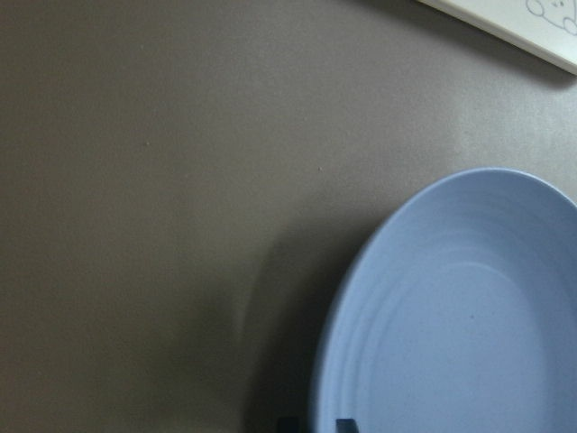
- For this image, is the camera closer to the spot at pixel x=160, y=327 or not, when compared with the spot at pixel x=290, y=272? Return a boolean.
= True
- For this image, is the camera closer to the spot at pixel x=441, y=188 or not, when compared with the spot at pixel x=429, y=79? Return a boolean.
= True
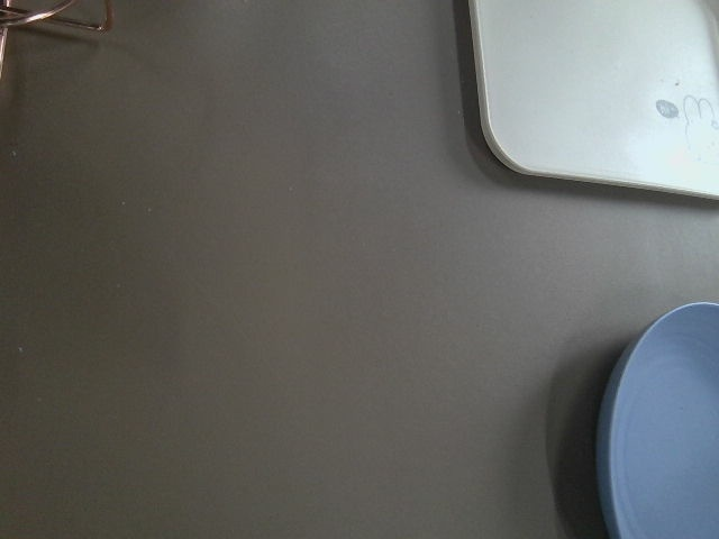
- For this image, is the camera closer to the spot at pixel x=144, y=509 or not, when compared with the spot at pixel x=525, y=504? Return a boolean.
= True
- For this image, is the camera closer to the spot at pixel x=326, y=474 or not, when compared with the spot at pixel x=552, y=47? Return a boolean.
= True
